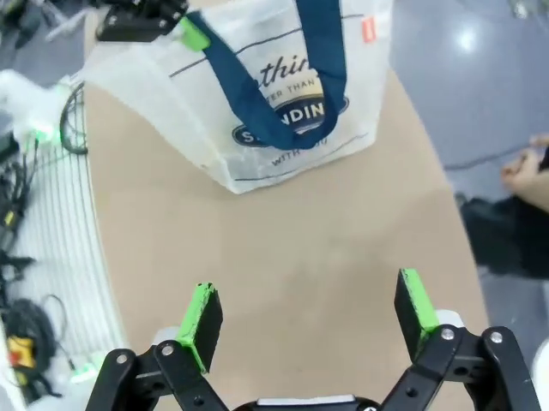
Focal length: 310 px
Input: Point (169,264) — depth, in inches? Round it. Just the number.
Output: 19
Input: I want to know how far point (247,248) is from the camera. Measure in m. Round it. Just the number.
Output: 0.48
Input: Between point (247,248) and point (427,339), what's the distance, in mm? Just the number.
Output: 402
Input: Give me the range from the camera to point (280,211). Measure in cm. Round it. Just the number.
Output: 48
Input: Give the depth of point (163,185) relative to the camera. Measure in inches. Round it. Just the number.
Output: 20
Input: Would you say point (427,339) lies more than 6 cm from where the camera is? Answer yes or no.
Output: yes
